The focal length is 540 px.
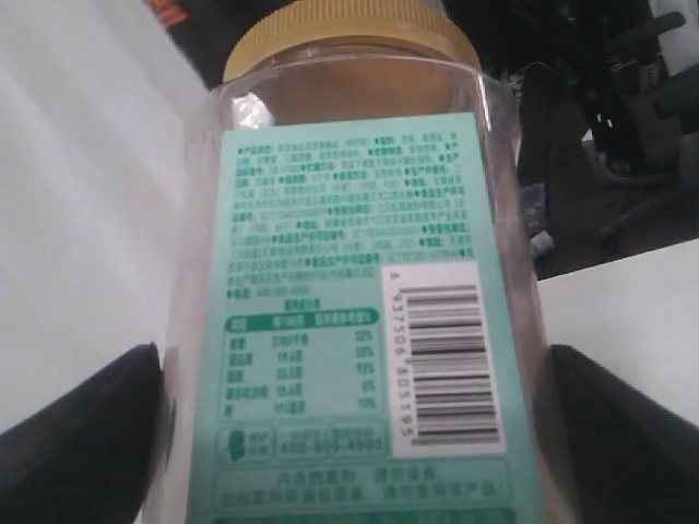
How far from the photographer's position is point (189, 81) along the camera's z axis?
35.21 inches

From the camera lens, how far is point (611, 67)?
56.58 inches

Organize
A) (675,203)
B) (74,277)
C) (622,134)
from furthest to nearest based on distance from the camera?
1. (675,203)
2. (622,134)
3. (74,277)

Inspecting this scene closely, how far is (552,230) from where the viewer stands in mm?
2105

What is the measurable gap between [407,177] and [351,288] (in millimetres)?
25

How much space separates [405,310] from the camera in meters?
0.094

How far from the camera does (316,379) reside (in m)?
0.090

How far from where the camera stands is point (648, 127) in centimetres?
144.5

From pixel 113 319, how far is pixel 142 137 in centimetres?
27.2

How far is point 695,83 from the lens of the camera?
4.384ft

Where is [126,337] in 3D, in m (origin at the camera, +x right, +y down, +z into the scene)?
(-0.277, 0.125, 0.678)

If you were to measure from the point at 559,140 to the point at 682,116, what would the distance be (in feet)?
4.372

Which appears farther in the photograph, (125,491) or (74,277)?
(74,277)

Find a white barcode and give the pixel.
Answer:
[443, 355]

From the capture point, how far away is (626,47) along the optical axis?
1744 mm

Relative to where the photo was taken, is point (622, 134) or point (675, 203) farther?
point (675, 203)

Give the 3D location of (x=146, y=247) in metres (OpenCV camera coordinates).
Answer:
(-0.275, 0.012, 0.740)

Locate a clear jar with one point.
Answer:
[351, 195]
